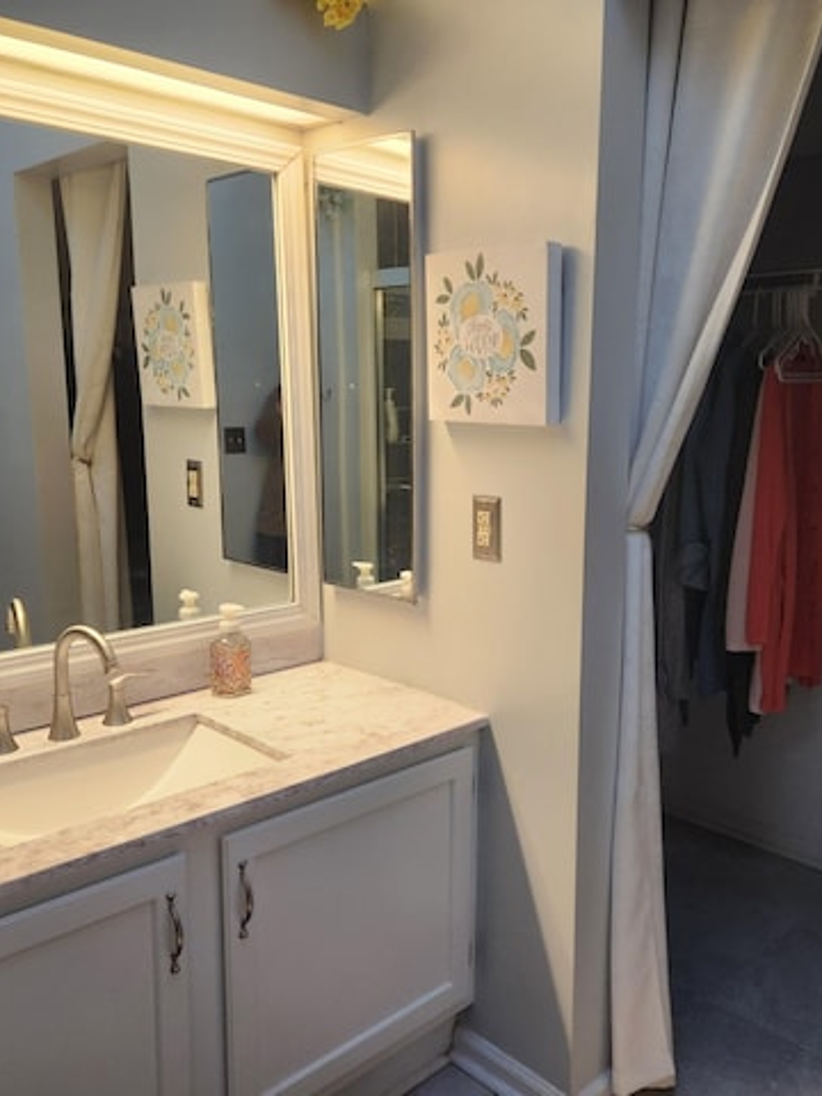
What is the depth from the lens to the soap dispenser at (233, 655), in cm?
215.4
